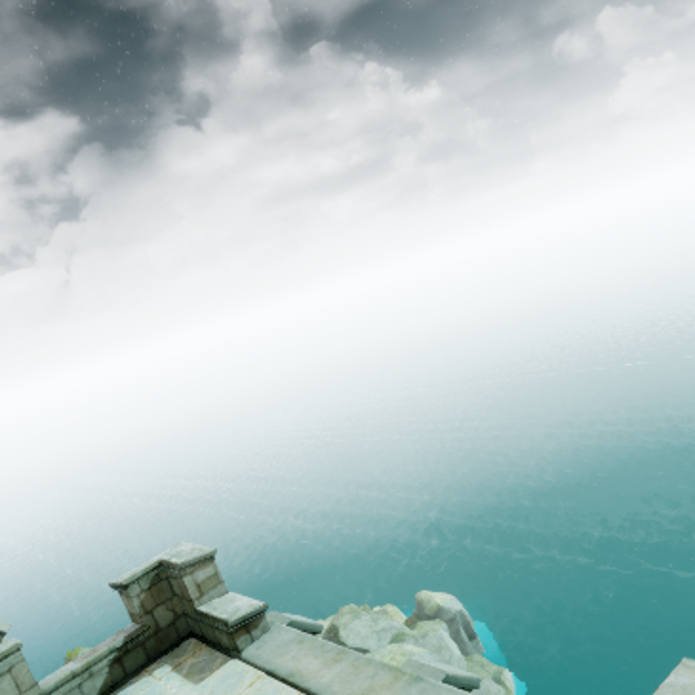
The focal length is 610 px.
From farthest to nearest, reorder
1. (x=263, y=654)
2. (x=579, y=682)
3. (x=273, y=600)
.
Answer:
(x=273, y=600) > (x=579, y=682) > (x=263, y=654)

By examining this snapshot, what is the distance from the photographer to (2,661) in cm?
820

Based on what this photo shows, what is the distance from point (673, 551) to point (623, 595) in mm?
6171

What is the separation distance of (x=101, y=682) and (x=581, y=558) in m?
53.9

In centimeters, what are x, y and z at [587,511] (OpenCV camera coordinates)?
(2930, 2047, 7071)

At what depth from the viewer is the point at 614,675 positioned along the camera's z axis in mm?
41693

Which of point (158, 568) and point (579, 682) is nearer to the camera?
point (158, 568)

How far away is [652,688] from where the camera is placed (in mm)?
39987

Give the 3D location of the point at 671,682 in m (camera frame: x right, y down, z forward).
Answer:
(2.21, 2.30, 3.81)

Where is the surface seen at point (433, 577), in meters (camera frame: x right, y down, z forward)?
(9.29, 25.08, 62.38)

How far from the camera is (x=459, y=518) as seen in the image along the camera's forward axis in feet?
248

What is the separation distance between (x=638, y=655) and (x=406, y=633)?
21.6m

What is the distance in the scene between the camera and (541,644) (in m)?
44.8

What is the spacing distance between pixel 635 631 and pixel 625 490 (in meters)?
32.9

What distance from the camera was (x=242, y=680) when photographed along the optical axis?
313 inches

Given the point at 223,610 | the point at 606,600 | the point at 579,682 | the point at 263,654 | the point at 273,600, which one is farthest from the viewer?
the point at 273,600

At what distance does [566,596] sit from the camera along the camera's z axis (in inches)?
1941

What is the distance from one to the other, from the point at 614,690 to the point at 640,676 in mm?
2176

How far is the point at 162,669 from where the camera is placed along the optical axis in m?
9.03

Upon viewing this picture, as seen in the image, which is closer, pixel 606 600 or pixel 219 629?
pixel 219 629

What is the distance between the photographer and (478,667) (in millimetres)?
34056

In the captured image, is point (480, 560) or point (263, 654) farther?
point (480, 560)

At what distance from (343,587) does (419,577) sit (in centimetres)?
1013
